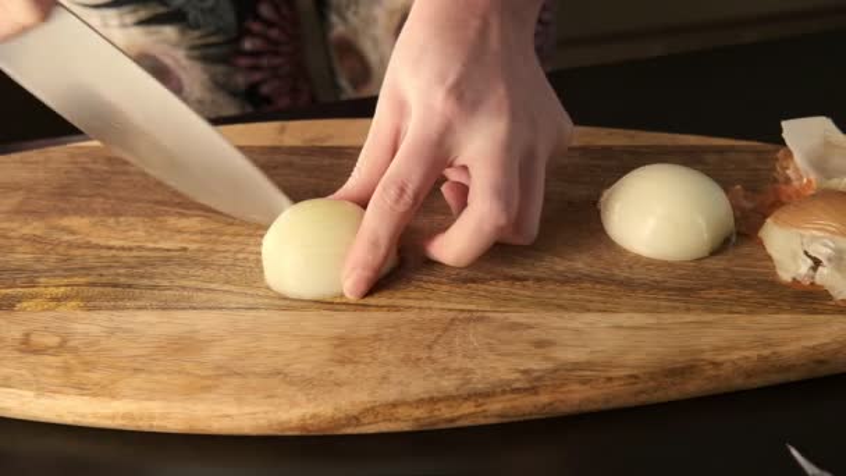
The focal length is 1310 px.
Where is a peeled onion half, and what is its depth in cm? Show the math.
Location: (312, 248)
Opposite edges: (272, 288), (355, 205)
Size in pixels = √((355 − 272)² + (288 − 205)²) = 117 px
Actual size ≈ 5.6 cm
Distance = focal length × actual size / size in pixels = 1310 × 5.6 / 117 = 62.7 cm
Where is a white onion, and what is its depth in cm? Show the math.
Location: (667, 213)
Opposite edges: (600, 205), (733, 220)
Size in pixels = √((733 − 600)² + (220 − 205)²) = 134 px
Actual size ≈ 6.6 cm
Distance = focal length × actual size / size in pixels = 1310 × 6.6 / 134 = 64.5 cm
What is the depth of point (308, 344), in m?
0.598
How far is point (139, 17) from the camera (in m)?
0.764
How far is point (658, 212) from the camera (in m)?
0.641
